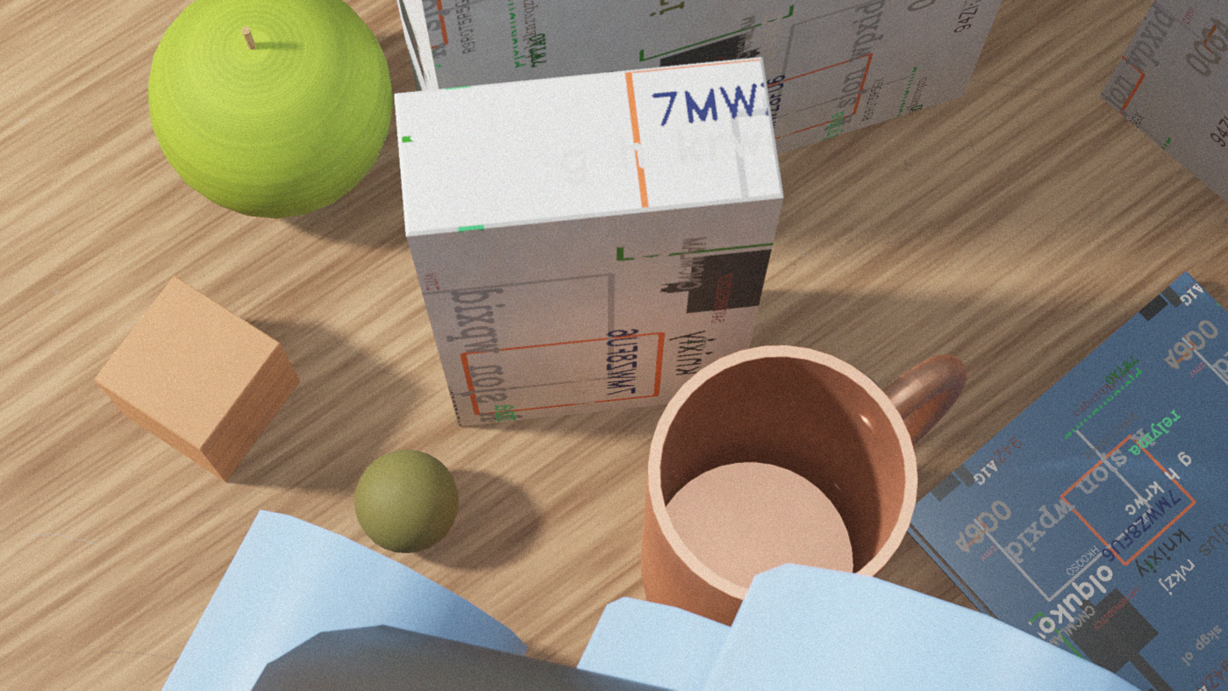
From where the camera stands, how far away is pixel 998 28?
0.648m

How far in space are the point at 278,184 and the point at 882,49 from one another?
0.191m

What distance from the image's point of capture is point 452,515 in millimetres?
573

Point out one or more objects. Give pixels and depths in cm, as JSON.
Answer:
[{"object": "mug", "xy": [782, 472], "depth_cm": 59.4}, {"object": "block", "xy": [199, 378], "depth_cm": 56.6}]

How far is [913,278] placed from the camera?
0.619 meters

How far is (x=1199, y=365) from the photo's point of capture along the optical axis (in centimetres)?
59.9

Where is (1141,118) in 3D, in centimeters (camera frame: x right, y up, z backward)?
(17.7, 7.6, -63.0)

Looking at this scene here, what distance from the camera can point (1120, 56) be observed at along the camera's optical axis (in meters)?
0.645

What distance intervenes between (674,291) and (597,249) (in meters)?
0.042

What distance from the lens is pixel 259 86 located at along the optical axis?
0.564m

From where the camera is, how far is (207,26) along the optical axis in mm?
571

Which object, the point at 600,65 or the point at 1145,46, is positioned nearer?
the point at 600,65

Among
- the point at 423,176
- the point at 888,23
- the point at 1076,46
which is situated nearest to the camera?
the point at 423,176

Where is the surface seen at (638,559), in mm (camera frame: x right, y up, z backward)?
(8, -67, -590)

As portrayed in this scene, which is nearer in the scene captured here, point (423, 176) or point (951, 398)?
point (423, 176)

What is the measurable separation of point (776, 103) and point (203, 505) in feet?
0.727

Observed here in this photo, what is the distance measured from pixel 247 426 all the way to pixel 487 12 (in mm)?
175

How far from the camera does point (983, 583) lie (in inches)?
22.72
